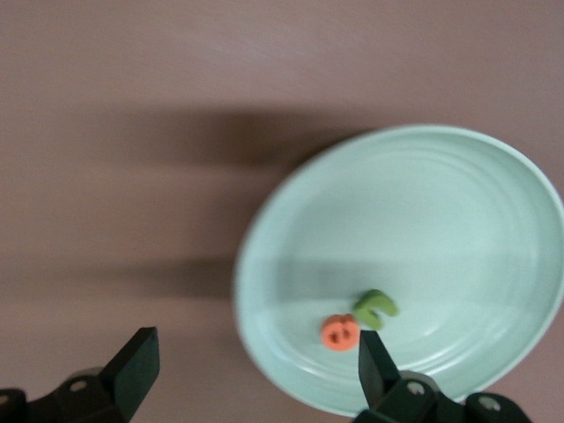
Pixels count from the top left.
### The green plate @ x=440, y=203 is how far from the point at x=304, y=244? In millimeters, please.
86 millimetres.

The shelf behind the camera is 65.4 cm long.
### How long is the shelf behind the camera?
The shelf behind the camera is 65.4 cm long.

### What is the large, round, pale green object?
A plate

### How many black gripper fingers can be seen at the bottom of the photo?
Two

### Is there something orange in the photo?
Yes, there is

